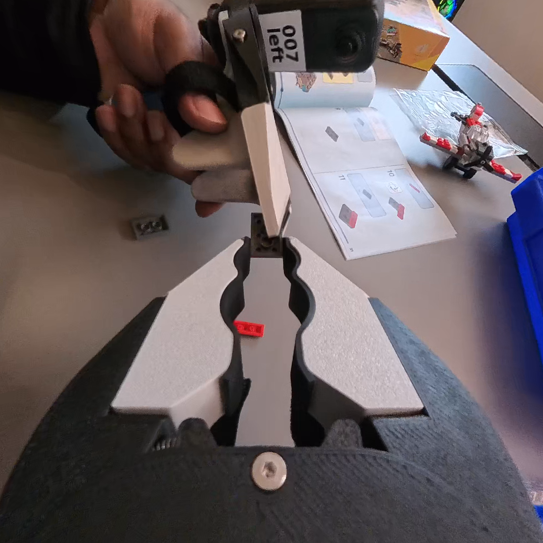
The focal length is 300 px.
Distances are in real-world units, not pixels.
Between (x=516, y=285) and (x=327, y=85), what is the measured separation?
27.8 cm

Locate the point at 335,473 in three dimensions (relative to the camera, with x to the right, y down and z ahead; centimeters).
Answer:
(1.1, 3.4, 5.1)

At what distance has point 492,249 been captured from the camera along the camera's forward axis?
11.38 inches

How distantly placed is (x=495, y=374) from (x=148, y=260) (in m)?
0.269

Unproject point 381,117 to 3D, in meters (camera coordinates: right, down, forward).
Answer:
(0.129, -0.181, 0.344)

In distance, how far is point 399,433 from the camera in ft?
0.200

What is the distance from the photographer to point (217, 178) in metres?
0.186

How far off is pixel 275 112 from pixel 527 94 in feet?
1.542

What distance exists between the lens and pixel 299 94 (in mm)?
318

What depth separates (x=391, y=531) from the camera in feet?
0.148

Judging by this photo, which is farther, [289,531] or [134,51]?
[134,51]

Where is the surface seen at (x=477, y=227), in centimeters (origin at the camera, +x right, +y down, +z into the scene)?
(20.9, -4.6, 30.0)

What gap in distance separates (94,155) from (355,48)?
0.215 meters

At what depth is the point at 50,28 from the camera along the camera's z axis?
19.9cm

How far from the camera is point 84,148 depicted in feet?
0.795

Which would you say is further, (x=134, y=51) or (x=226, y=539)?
(x=134, y=51)

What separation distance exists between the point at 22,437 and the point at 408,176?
369mm

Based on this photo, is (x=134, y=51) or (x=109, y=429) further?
(x=134, y=51)

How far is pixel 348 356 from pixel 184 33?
0.198m

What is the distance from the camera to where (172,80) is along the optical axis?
156 millimetres

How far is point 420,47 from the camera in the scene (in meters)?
0.421
